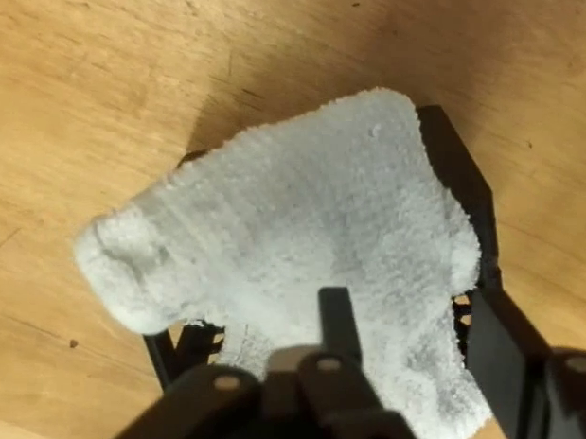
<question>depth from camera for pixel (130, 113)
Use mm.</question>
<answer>~366 millimeters.</answer>
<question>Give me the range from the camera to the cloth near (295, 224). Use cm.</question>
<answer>~19.8 centimeters.</answer>
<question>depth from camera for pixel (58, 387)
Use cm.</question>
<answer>~43.7 centimeters.</answer>
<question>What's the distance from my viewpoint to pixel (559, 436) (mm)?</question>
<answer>~112 millimeters.</answer>
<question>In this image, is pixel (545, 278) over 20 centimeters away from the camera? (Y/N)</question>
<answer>Y.</answer>
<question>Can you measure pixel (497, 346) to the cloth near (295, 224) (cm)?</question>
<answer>~7.1 centimeters.</answer>
